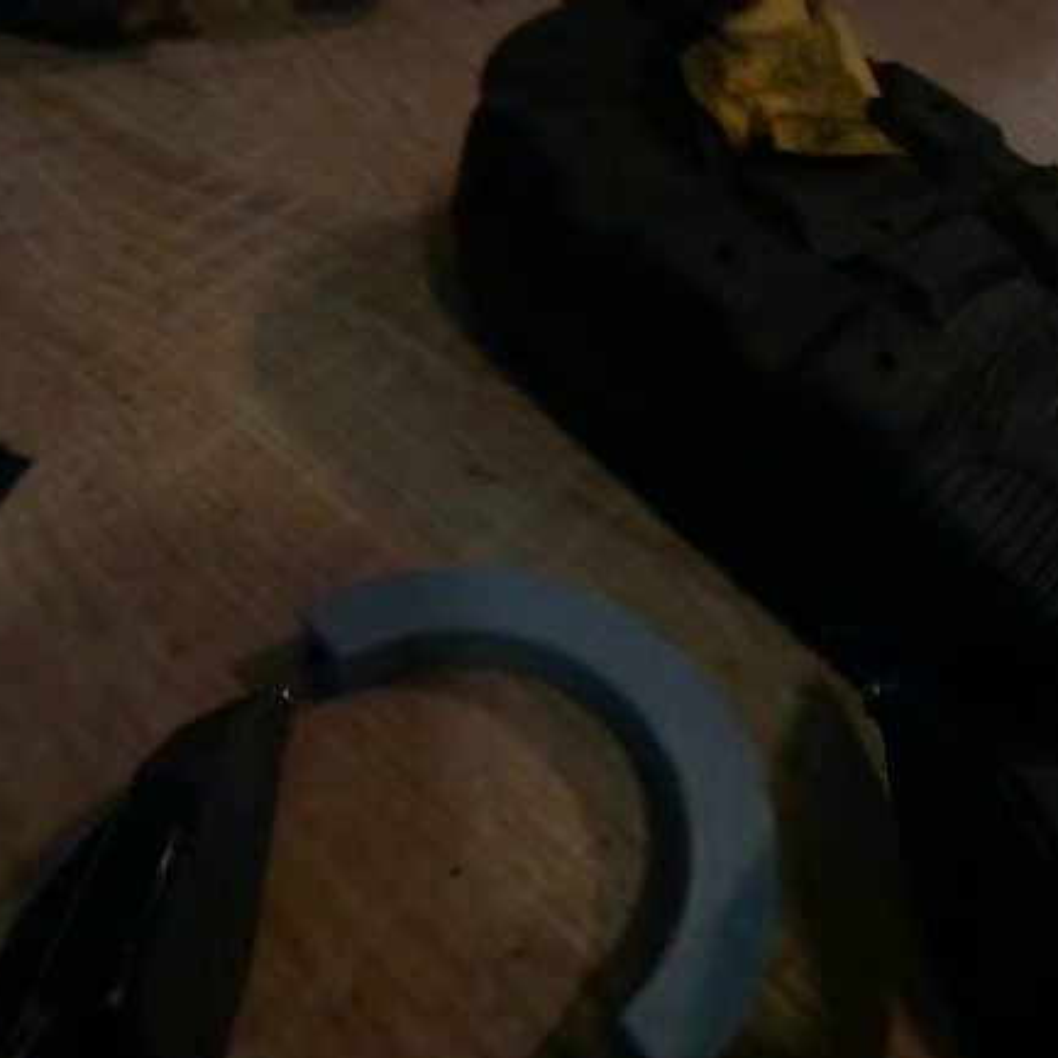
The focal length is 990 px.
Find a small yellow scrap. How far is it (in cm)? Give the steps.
Location: (788, 74)
Edges: (685, 78), (873, 78)
Span in pixels = 873 - 685 = 188 px
Physical span ≈ 2.9 cm
Distance = focal length · physical span / span in pixels = 990 · 2.9 / 188 = 15.3 cm
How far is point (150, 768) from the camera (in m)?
0.106
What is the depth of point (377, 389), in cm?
14.8
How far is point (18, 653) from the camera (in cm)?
11.4
